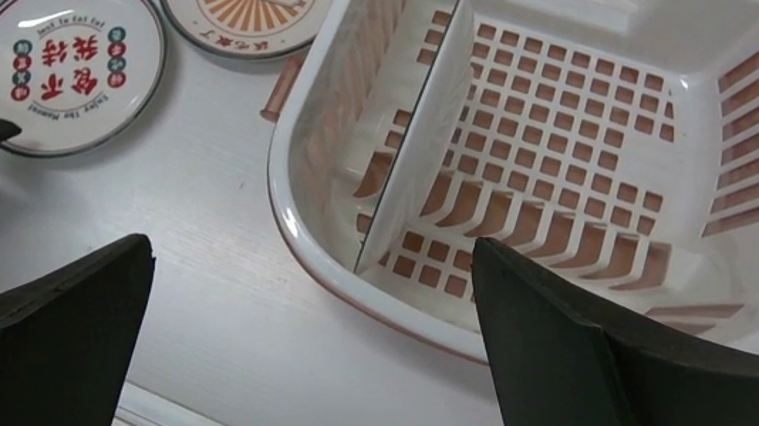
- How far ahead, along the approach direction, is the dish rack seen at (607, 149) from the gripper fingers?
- 242mm
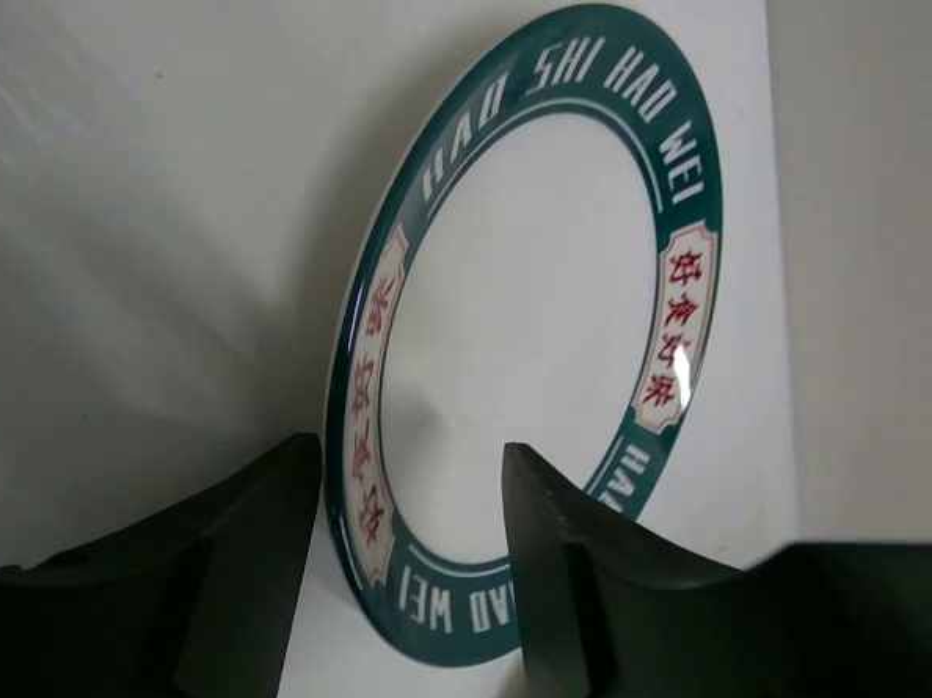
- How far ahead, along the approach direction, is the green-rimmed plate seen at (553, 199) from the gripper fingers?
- 88mm
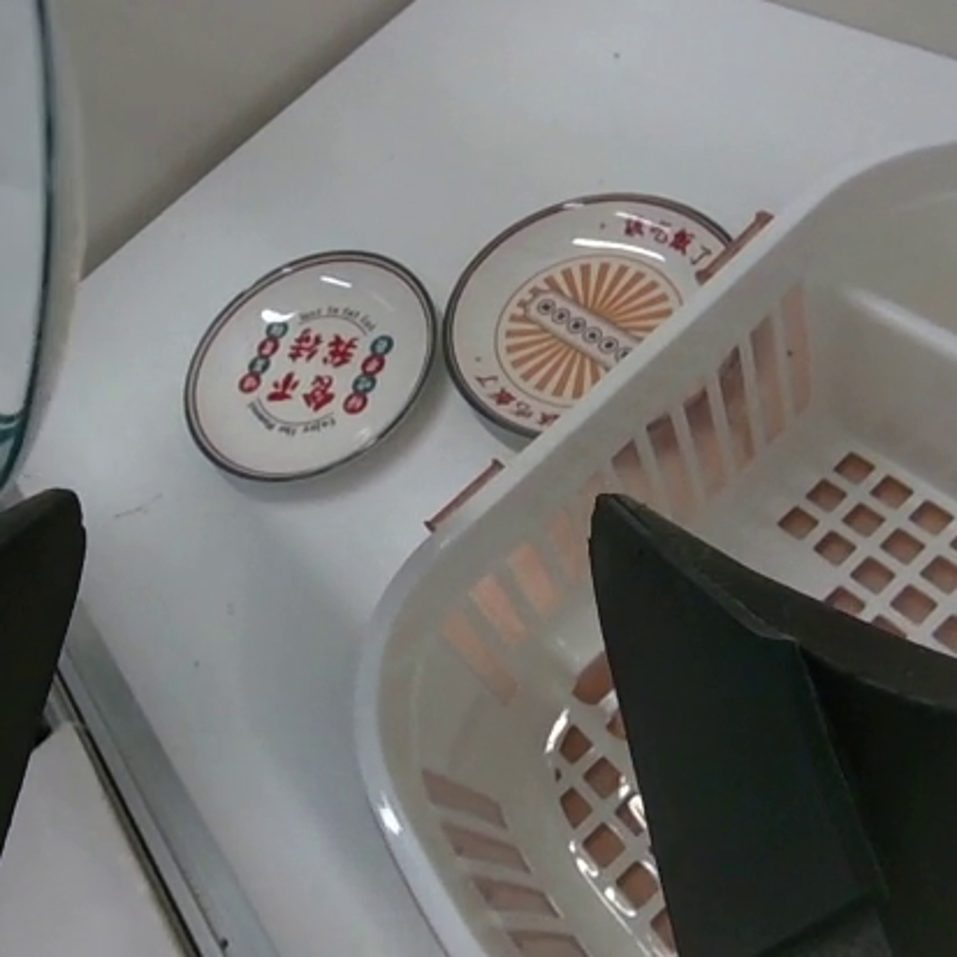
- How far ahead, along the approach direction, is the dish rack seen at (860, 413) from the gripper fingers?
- 218mm
